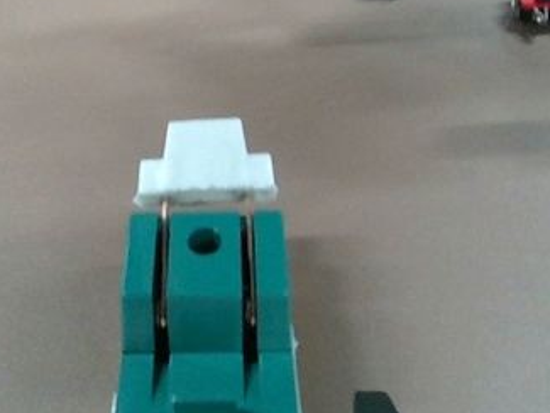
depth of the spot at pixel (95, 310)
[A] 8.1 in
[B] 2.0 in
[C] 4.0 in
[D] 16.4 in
[A] 8.1 in
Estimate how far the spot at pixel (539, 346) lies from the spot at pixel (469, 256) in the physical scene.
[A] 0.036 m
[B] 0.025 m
[A] 0.036 m
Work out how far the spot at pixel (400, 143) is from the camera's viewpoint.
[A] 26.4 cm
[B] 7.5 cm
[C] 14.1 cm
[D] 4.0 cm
[A] 26.4 cm
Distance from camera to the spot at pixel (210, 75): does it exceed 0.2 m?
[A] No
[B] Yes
[B] Yes
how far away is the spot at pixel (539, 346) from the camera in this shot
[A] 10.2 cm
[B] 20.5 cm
[B] 20.5 cm
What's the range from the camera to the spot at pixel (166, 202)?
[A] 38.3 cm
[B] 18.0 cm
[B] 18.0 cm
